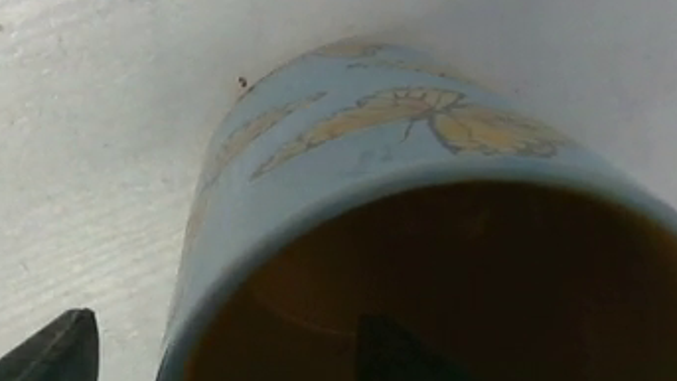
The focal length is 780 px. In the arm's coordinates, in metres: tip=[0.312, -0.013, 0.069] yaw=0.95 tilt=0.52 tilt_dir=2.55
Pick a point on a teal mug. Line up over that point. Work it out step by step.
Teal mug: at (372, 184)
Going straight down, the gripper lands at: (235, 214)
Gap right in the picture: about 0.019 m
Gap up in the picture: about 0.043 m
Picture right, in the arm's axes = (cos(yaw), sin(yaw)) = (cos(0.95), sin(0.95)) = (0.582, 0.813)
Picture up, in the arm's axes = (-sin(yaw), cos(yaw)) = (-0.813, 0.582)
Move = gap right * picture right + gap up * picture up = 0.019 * (0.582, 0.813) + 0.043 * (-0.813, 0.582) = (-0.024, 0.040) m
New position = tip + move = (0.312, -0.013) + (-0.024, 0.040) = (0.288, 0.027) m
Distance to move = sqrt((-0.024)^2 + 0.040^2) = 0.047 m
Lined up before the move (within 0.02 m)? 0.047 >= 0.02, so no
